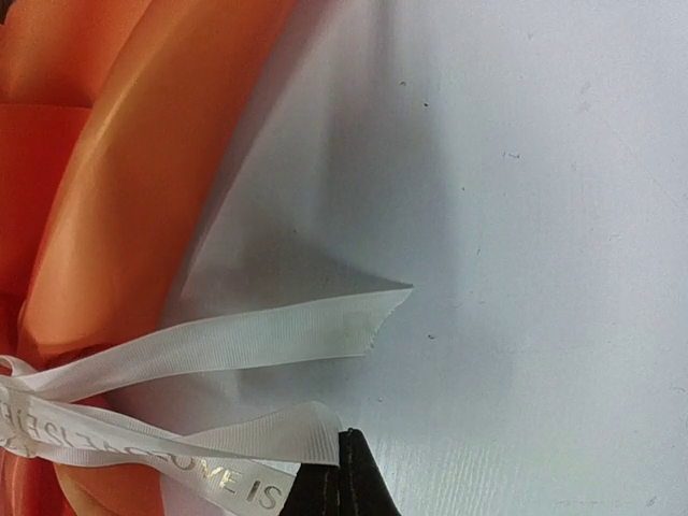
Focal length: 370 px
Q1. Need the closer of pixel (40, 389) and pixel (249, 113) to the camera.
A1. pixel (40, 389)

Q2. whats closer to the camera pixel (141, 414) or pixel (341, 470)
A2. pixel (341, 470)

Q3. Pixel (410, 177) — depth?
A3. 13.7 cm

